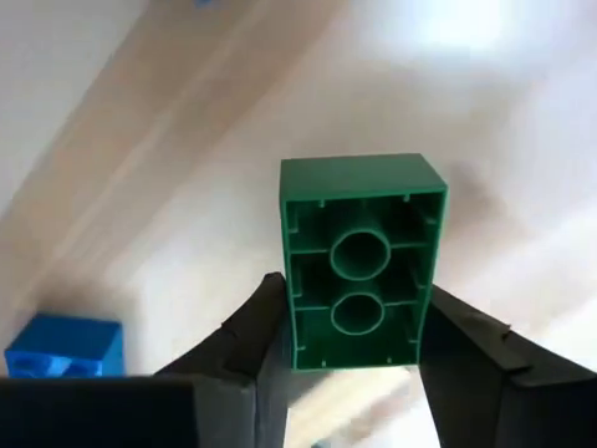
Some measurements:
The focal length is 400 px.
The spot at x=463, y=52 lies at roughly 4.3 in from the camera.
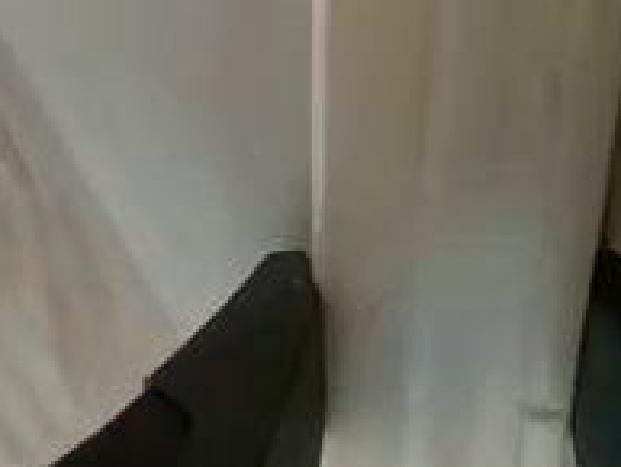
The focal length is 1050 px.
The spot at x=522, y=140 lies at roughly 3.4 in from the camera.
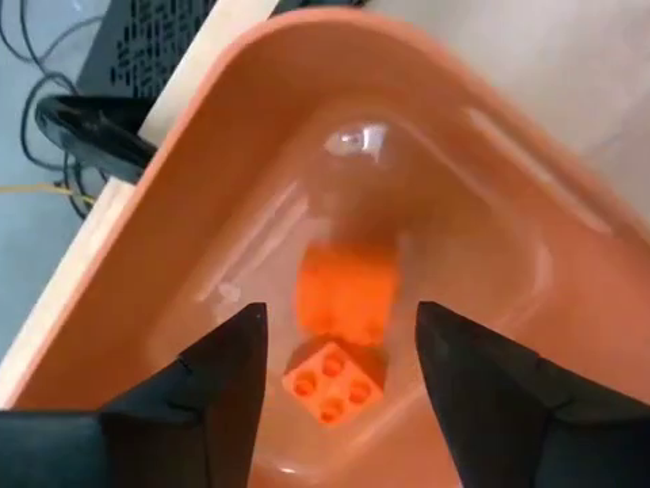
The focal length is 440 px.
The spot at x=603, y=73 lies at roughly 5.9 in from the camera.
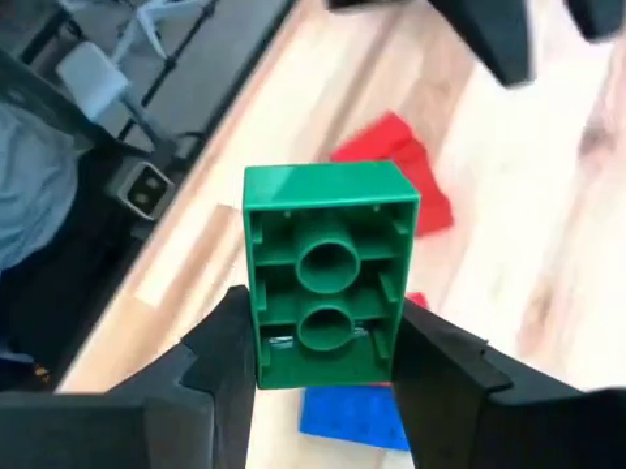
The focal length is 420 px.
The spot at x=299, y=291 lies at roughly 3.7 in from the camera.
